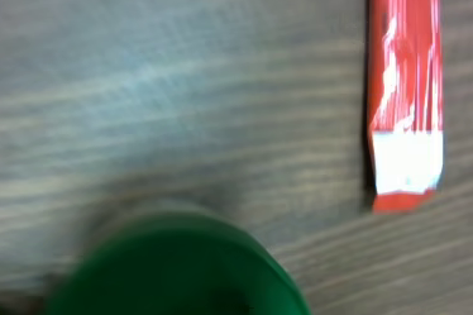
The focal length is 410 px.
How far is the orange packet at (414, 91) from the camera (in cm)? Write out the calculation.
Real size ≈ 2.9 cm
Edge pixels: (368, 92), (441, 91)
Apparent size = sqrt((441 - 368)^2 + (92 - 91)^2) = 73 px
Distance = focal length * real size / apparent size = 410 * 2.9 / 73 = 16.3 cm
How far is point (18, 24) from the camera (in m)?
0.161
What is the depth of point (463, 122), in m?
0.185
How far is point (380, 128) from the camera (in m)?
0.170
